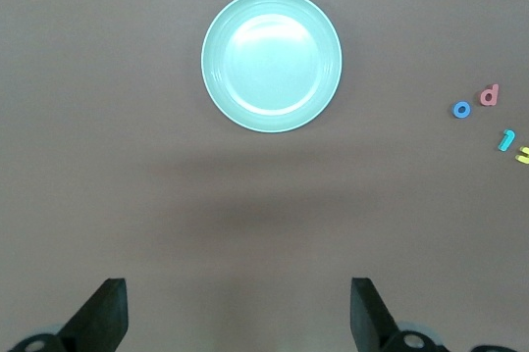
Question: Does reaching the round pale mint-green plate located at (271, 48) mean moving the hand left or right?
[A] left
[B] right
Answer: B

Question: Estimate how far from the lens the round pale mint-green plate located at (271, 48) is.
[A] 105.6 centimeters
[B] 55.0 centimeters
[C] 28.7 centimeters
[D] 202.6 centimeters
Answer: B

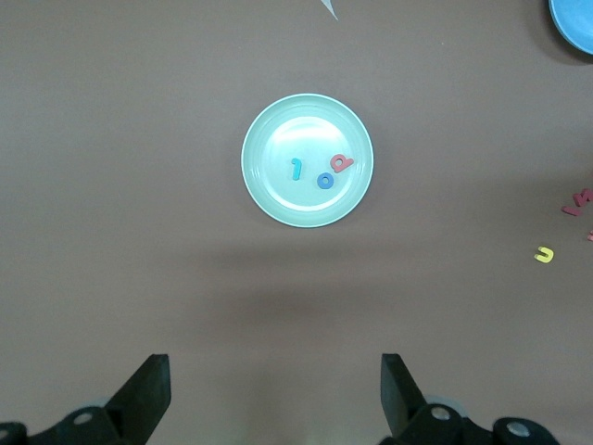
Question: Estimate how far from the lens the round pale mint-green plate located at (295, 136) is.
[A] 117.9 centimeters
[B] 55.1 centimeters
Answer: B

